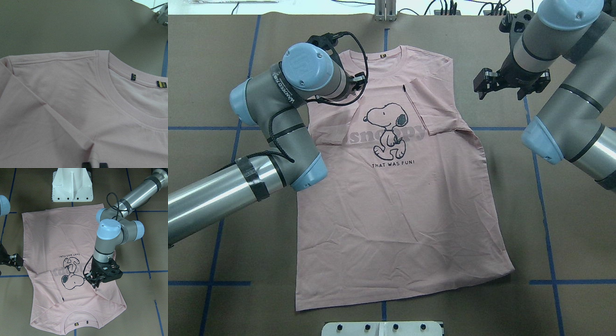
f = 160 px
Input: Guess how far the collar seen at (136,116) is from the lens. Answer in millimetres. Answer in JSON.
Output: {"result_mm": 244}
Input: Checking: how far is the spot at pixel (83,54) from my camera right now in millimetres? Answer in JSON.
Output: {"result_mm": 262}
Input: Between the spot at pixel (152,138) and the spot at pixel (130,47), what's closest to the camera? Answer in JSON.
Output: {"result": "spot at pixel (152,138)"}
